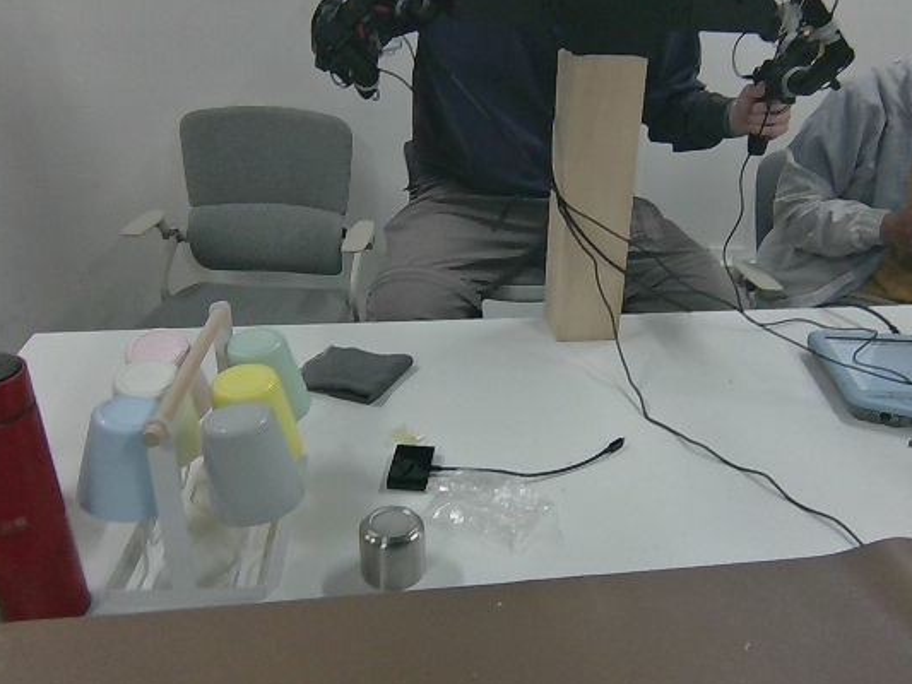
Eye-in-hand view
Query: Would you mind estimating how wide the cup @ (255, 477) is?
Result: 65 mm
Query: How far is the cup @ (255, 477) from where the picture was taken?
Result: 629 mm
Query: What's the camera depth reading for the brown table cover?
Result: 509 mm
Query: So how long's the cup @ (255, 477)?
Result: 99 mm
